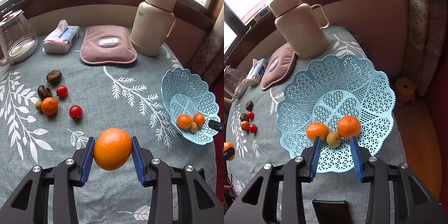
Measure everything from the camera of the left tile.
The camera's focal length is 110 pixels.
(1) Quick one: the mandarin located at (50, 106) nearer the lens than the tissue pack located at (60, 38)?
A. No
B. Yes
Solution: B
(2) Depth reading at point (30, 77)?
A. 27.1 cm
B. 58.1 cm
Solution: A
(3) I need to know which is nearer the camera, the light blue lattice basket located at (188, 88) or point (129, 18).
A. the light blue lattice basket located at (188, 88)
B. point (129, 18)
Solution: A
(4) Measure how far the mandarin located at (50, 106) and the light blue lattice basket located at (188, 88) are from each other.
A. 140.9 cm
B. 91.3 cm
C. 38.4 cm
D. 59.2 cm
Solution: C
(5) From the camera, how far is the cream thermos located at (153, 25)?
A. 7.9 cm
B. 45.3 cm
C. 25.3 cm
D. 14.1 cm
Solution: C
